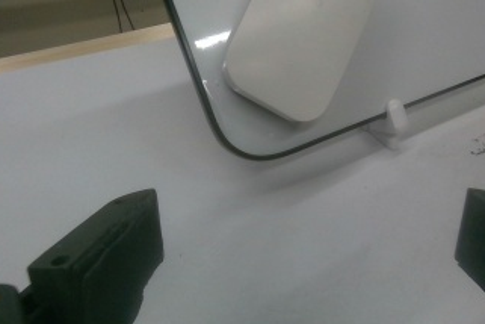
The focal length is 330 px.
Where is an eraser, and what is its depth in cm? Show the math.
Location: (295, 61)
Endpoints: (240, 19), (346, 67)
Apparent size = √((346 - 240)² + (67 - 19)²) = 116 px
Real size ≈ 6.3 cm
Distance from the camera = focal length · real size / apparent size = 330 · 6.3 / 116 = 17.9 cm
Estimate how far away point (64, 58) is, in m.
0.38
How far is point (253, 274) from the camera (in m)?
0.18
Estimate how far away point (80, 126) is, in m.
0.27
